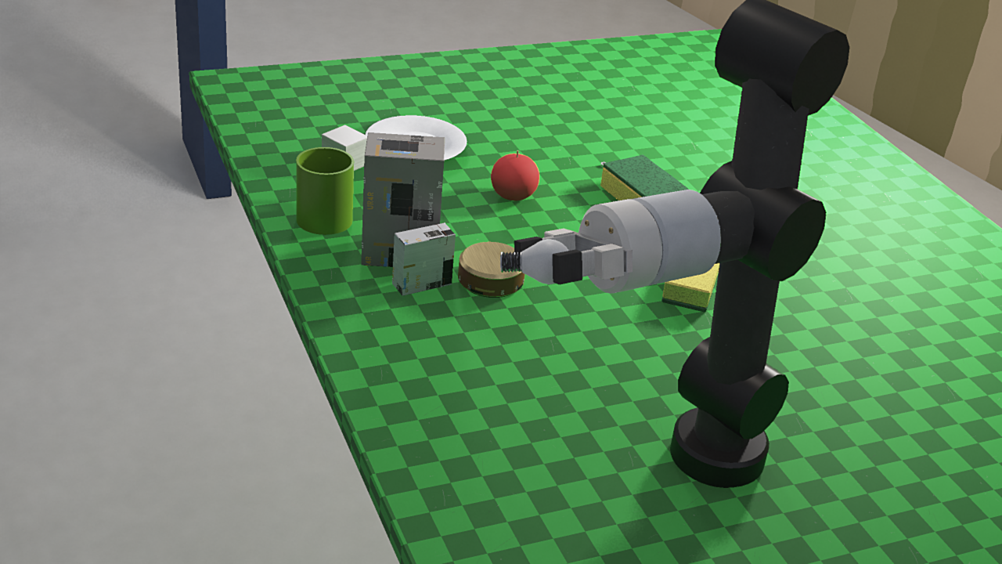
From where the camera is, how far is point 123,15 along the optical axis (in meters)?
4.591

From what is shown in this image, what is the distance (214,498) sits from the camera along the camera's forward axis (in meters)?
2.628

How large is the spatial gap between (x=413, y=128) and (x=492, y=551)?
2.914ft

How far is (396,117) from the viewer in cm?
201.7

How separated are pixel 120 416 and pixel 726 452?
1.778m

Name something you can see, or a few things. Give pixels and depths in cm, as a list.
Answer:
- sponge [637, 178]: 186.5 cm
- can [487, 271]: 163.6 cm

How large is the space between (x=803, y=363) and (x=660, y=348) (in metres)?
0.174

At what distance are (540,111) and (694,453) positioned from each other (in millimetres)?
871

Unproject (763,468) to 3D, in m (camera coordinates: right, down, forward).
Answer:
(0.282, 0.199, 1.409)

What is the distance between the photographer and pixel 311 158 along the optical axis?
5.751ft

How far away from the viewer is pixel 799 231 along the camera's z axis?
1115 millimetres

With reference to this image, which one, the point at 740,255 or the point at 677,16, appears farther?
the point at 677,16

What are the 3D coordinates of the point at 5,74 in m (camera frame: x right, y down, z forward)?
(-1.556, -0.651, 4.127)

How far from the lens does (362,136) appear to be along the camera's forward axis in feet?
6.189

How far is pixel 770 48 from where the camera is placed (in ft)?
3.619

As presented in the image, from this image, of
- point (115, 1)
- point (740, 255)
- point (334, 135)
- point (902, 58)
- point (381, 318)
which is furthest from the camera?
point (115, 1)

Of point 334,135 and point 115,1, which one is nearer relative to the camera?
point 334,135

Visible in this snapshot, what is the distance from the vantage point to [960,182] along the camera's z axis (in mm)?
4062
